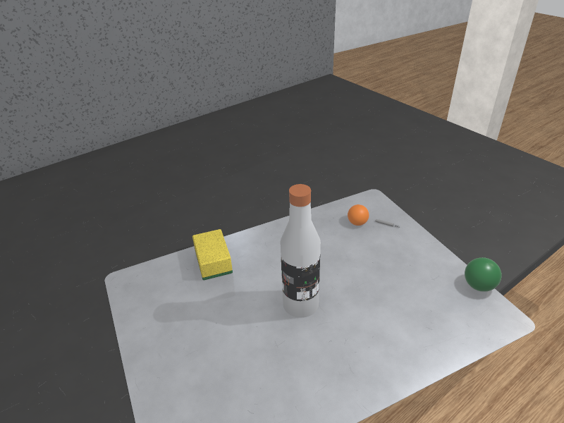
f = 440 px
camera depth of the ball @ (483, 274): 71.8 cm
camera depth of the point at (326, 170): 107.2 cm
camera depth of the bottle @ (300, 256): 63.6 cm
